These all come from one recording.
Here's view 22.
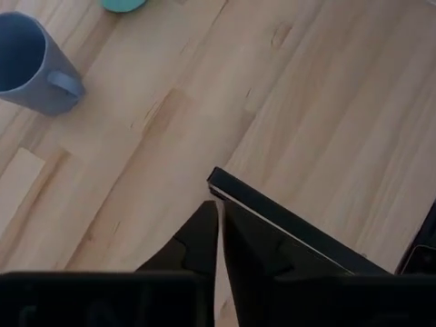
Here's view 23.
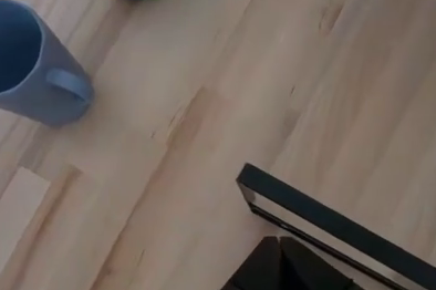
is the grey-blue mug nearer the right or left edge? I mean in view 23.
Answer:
left
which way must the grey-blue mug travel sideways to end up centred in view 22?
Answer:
right
